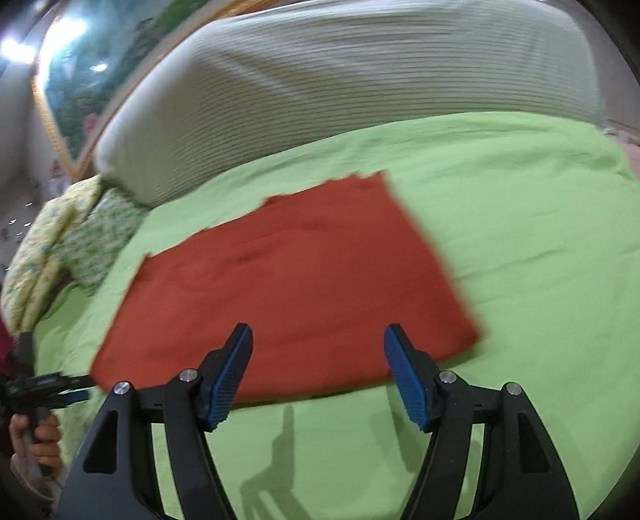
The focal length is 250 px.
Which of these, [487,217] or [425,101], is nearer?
[487,217]

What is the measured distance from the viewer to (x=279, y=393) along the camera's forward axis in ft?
0.52

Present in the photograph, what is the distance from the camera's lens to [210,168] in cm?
50.9

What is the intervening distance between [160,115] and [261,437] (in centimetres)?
63.0

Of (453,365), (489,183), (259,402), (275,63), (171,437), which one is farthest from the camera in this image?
(275,63)

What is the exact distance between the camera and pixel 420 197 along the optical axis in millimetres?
244

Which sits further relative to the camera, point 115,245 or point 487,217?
point 115,245

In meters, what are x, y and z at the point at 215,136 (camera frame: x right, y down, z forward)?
(-0.226, -0.284, 0.449)

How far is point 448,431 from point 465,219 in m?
0.20

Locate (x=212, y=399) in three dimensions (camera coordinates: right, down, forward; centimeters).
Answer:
(-3.5, 4.3, 6.6)

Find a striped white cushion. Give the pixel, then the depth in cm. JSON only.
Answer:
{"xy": [360, 80], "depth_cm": 35.1}

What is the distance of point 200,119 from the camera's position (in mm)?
419

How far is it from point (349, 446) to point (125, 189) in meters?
0.83

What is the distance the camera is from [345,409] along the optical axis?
14.3 cm

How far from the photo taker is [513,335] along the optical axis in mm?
122

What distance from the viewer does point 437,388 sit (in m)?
0.07

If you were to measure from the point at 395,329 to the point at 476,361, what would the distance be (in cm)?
7.2

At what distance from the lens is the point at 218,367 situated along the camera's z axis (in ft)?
0.27
